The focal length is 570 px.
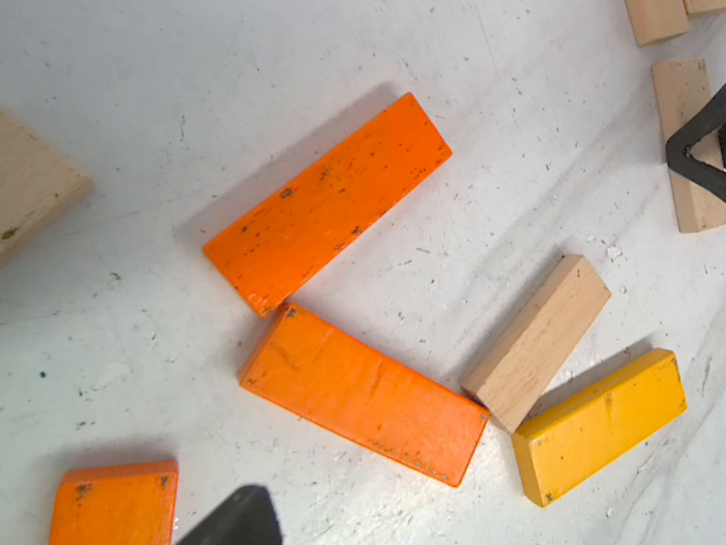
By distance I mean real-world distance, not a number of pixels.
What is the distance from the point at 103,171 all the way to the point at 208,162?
2.9cm

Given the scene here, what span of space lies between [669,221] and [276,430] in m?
0.209

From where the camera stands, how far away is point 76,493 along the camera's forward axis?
0.200 metres

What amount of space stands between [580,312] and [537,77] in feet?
0.343

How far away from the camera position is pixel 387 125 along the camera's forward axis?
0.220 metres

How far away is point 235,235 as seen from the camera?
208 mm

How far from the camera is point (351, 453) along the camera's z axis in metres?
0.235

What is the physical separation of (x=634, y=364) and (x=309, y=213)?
6.59 inches

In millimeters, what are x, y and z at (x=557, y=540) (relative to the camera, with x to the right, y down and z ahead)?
(89, 112, 262)

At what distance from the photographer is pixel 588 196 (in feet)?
0.862

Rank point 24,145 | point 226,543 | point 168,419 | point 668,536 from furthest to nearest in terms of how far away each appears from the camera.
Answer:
point 668,536 > point 168,419 > point 24,145 > point 226,543

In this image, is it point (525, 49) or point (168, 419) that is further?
point (525, 49)

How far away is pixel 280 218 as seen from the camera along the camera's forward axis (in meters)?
0.211

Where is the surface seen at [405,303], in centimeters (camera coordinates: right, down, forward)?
(1.9, 1.1, 23.9)

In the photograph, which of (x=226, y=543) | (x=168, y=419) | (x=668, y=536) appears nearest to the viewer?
(x=226, y=543)

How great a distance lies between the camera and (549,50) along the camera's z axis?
0.255m

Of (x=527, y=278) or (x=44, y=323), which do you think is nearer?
(x=44, y=323)

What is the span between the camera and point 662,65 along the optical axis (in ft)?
0.860

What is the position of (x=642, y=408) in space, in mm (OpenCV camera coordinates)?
(131, 62, 257)

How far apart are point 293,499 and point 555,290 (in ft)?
0.401

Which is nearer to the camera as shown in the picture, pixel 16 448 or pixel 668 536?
pixel 16 448

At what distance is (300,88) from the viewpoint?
225mm
